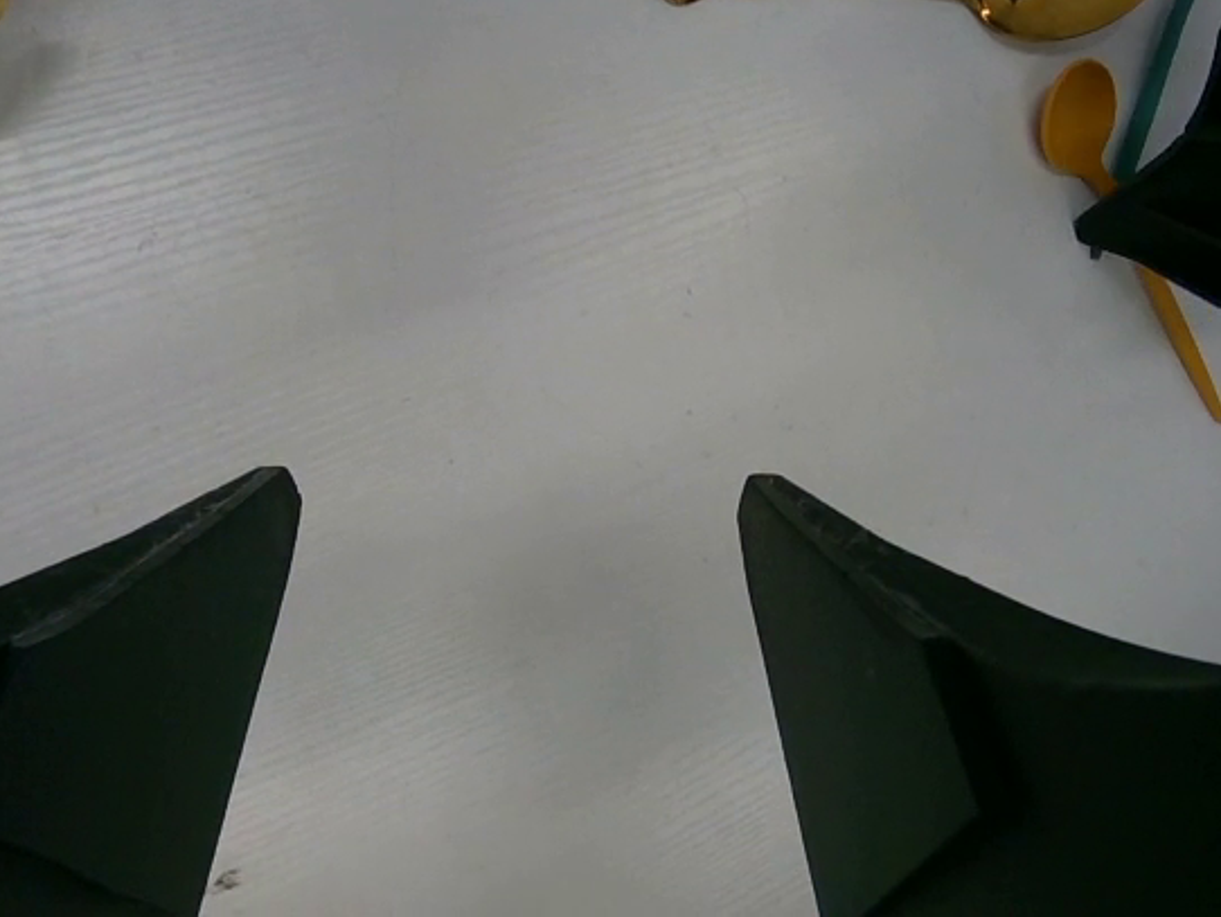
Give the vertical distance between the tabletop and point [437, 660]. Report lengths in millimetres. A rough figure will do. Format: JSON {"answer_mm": 0}
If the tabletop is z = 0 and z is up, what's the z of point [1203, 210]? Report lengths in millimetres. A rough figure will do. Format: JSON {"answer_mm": 61}
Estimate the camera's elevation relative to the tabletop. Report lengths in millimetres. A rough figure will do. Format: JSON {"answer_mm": 299}
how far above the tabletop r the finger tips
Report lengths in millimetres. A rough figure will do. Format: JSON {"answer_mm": 154}
